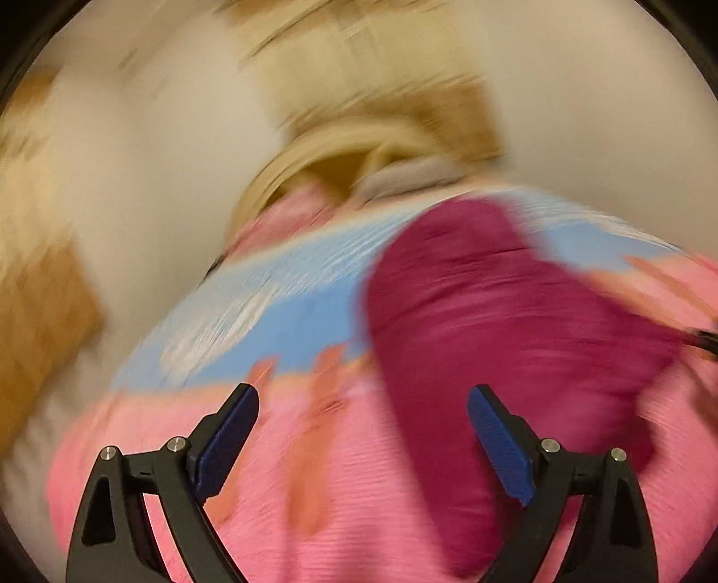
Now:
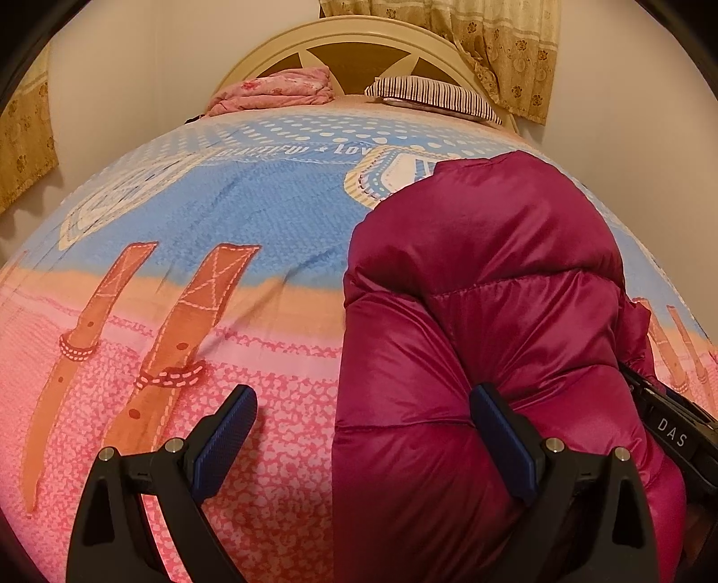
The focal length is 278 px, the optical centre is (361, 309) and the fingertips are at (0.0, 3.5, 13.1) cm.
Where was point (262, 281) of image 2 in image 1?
[352, 361]
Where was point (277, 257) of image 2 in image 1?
[359, 345]
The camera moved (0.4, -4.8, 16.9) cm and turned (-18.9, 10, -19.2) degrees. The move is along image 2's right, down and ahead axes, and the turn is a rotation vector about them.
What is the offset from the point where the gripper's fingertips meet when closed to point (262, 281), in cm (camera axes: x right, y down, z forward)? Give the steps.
Match in image 1: (352, 361)
Lens distortion: too large to triangulate
Depth by eye ~ 18.5 cm
Right of the camera ~ -7.0 cm
Down from the camera ~ -2.0 cm
From the fingertips = (right, down, depth) - fingertips = (-7.0, -2.0, 18.5) - (0.0, 3.5, 13.1) = (-7.0, -5.5, 5.4) cm
Between the fingers? no
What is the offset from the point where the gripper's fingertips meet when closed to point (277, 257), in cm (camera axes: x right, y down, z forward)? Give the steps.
Match in image 1: (359, 345)
Lens distortion: too large to triangulate
Depth by eye ~ 20.4 cm
Right of the camera ~ -6.5 cm
Down from the camera ~ -4.0 cm
From the fingertips = (right, down, depth) - fingertips = (-6.5, -4.0, 20.4) - (0.0, 3.5, 13.1) = (-6.5, -7.5, 7.3) cm
Between the fingers? no
